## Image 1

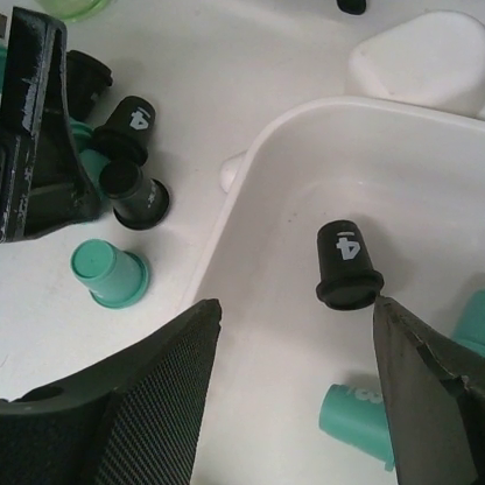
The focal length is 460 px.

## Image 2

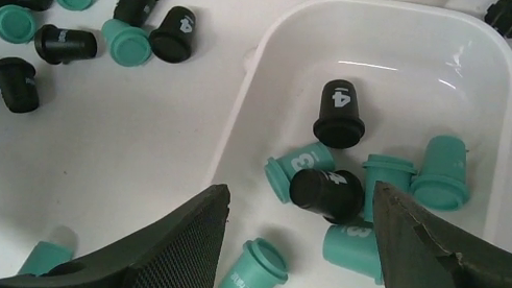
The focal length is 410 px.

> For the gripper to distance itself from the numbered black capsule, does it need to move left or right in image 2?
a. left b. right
a
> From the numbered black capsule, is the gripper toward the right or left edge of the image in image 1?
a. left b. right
a
